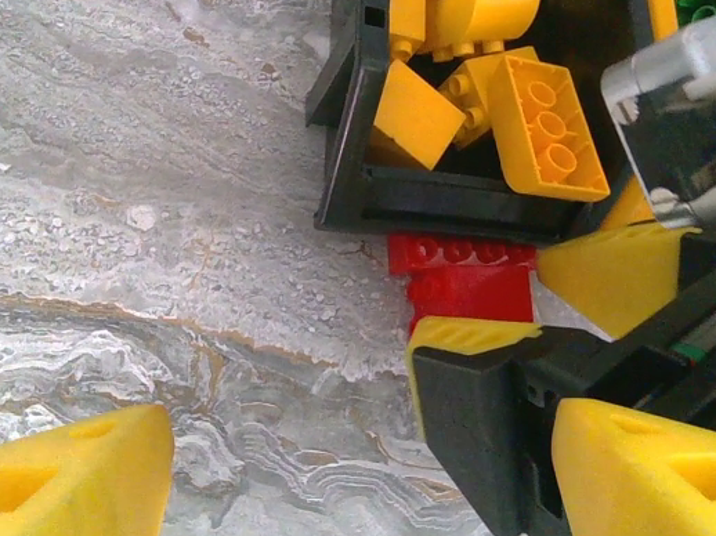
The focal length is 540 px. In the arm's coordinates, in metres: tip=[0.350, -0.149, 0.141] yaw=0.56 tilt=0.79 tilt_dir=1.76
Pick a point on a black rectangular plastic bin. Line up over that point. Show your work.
Black rectangular plastic bin: pixel (346, 159)
Spot straight below the gripper: (247, 407)
Offset right in the picture ~ 0.020 m
Offset up in the picture ~ 0.081 m
Picture right, in the arm's axes = (cos(yaw), sin(yaw)) = (cos(0.56), sin(0.56)) = (0.847, 0.531)
Picture up, in the arm's axes = (-sin(yaw), cos(yaw)) = (-0.531, 0.847)
Move = offset right * picture right + offset up * picture up = 0.020 * (0.847, 0.531) + 0.081 * (-0.531, 0.847) = (-0.026, 0.079) m
Goal = tip + move = (0.350, -0.149) + (-0.026, 0.079) = (0.324, -0.070) m
Length of the move = sqrt((-0.026)**2 + 0.079**2) = 0.083 m
Lined up to begin with (within 0.02 m)? 0.083 >= 0.02, so no
